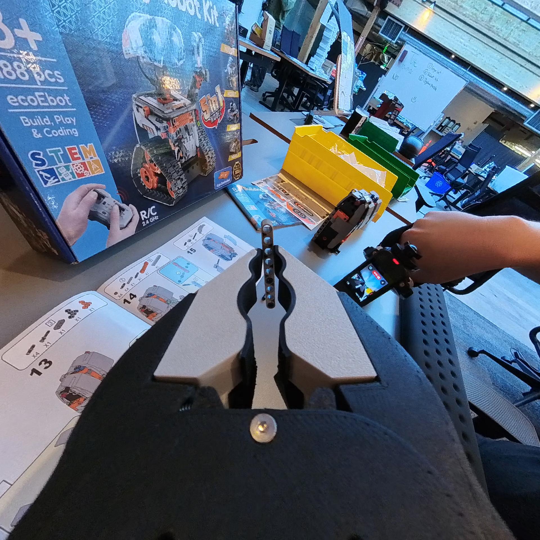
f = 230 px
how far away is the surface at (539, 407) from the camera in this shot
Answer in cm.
about 155.8 cm
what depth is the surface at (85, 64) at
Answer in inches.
about 6.7 in
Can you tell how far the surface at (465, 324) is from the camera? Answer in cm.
about 194.4 cm
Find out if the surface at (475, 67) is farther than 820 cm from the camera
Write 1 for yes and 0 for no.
0
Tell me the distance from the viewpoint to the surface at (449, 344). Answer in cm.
about 37.4 cm
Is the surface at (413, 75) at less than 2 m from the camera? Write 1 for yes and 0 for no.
0
